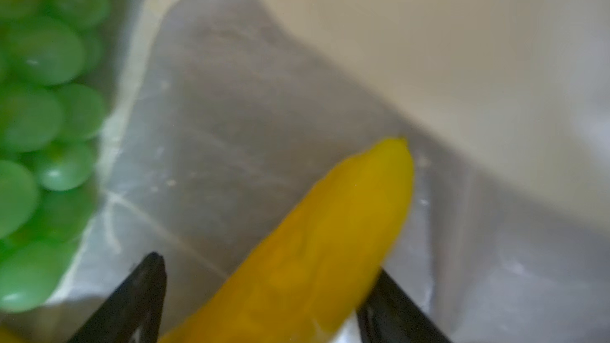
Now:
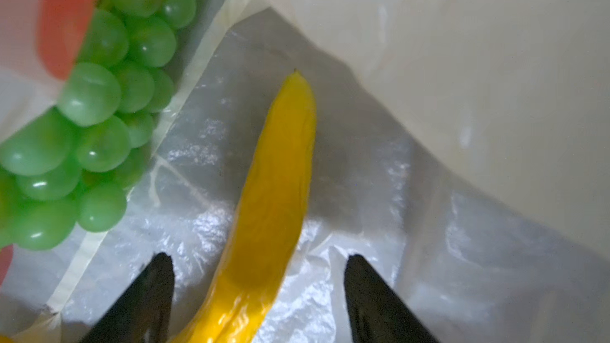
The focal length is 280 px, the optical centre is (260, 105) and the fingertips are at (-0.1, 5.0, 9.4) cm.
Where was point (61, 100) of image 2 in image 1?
out of view
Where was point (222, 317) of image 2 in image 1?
out of view
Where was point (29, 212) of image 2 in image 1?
out of view
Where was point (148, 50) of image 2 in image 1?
[39, 63]
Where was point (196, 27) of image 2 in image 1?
[122, 23]
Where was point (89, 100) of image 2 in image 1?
out of view
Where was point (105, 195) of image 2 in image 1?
[32, 260]
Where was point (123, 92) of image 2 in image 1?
[2, 127]
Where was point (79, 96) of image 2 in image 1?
out of view
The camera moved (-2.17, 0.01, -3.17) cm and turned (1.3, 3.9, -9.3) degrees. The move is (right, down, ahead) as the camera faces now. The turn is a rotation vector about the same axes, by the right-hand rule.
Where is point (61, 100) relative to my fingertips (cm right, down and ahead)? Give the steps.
Same point in image 1: out of view, so can't triangulate
Depth ≈ 8.1 cm
Right of the camera = (x − centre x) × depth / focal length = (61 − 260) × 8.1 / 280 = -5.8 cm
Down from the camera = (y − centre y) × depth / focal length = (100 − 105) × 8.1 / 280 = -0.1 cm
Offset = (right, down, depth) − fingertips = (-5.8, -0.1, 8.1) − (-0.1, 5.0, 9.4) = (-5.7, -5.1, -1.3) cm
Between the fingers? no
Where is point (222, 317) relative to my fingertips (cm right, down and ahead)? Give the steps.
Same point in image 1: out of view, so can't triangulate
Depth ≈ 10.1 cm
Right of the camera ≈ -1.3 cm
Down from the camera ≈ 7.2 cm
Offset = (right, down, depth) − fingertips = (-1.3, 7.2, 10.1) − (-0.1, 5.0, 9.4) = (-1.2, 2.2, 0.7) cm
Between the fingers? no
